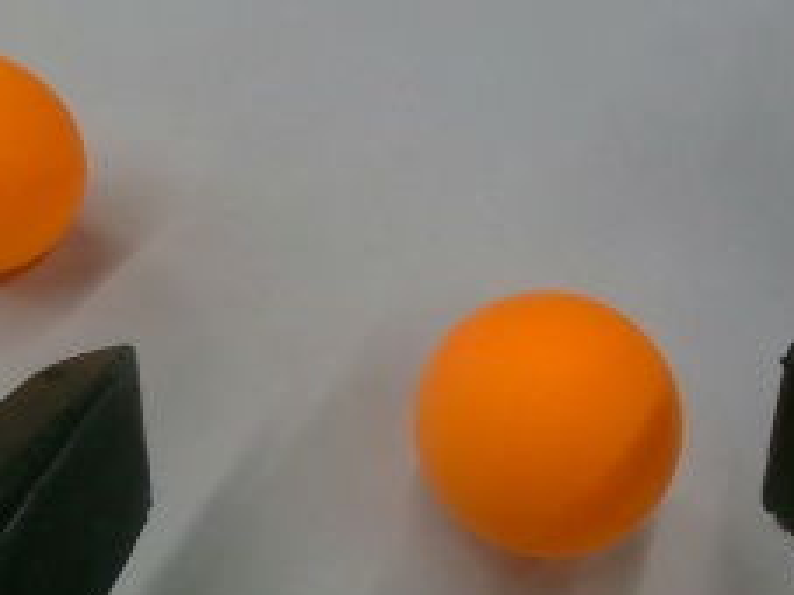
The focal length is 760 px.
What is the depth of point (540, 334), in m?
0.105
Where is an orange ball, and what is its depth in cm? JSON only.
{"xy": [550, 404], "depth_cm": 10.1}
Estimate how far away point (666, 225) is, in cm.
18.4
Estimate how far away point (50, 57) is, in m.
0.197
